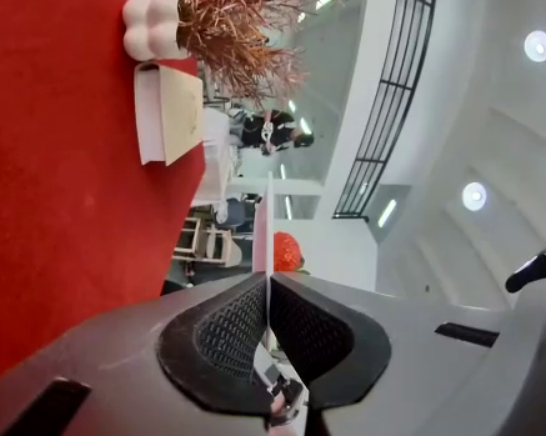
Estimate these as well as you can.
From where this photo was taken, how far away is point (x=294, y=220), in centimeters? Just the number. 417
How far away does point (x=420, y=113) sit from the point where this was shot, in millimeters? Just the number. 2638
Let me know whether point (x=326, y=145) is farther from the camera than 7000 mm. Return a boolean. false
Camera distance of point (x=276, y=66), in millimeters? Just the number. 199
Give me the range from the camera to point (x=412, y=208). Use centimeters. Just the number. 396
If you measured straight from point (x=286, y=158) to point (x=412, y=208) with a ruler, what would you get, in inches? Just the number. 130
